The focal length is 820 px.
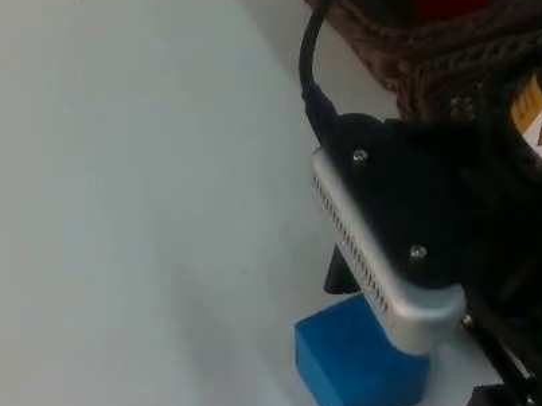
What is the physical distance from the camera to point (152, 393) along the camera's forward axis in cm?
44.5

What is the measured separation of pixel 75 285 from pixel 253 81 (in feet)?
0.655

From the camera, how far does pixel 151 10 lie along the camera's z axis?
64.6 cm

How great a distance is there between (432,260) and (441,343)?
2.8 cm

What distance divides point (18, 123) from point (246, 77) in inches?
6.45

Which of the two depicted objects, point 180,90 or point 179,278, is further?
point 180,90

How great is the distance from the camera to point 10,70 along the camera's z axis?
61.1cm

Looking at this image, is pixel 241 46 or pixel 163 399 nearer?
pixel 163 399

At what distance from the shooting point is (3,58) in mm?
619

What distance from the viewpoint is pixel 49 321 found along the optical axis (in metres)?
0.475

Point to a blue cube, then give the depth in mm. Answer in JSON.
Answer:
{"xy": [358, 369], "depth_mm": 395}

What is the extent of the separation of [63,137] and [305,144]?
6.54 inches

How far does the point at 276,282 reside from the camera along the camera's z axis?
486 millimetres

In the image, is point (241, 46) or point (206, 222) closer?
point (206, 222)

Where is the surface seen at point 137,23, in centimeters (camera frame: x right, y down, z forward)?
(-10.1, -13.6, 63.7)

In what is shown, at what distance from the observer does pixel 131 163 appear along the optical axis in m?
0.550

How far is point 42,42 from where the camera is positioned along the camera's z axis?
629 millimetres

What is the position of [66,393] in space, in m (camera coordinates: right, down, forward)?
(-0.113, 0.105, 0.446)
